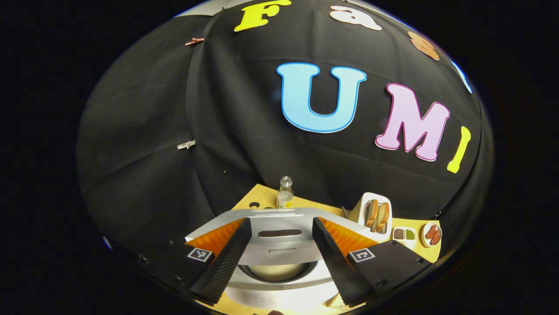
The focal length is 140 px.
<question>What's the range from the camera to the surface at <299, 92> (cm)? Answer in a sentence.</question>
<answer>The z-distance from the camera to the surface at <299, 92> is 43.5cm.</answer>
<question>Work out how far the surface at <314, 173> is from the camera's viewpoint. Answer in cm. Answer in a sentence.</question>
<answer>The range from the camera to the surface at <314, 173> is 57.4cm.</answer>
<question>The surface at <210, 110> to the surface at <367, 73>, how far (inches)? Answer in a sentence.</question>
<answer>A straight line from the surface at <210, 110> to the surface at <367, 73> would be 27.0in long.</answer>
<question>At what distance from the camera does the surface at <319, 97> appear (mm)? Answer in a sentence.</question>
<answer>From the lens, the surface at <319, 97> is about 424mm away.</answer>
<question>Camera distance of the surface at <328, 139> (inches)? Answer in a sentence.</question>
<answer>The estimated depth of the surface at <328, 139> from the camera is 19.4in.</answer>
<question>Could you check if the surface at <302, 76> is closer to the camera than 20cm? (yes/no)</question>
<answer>No</answer>
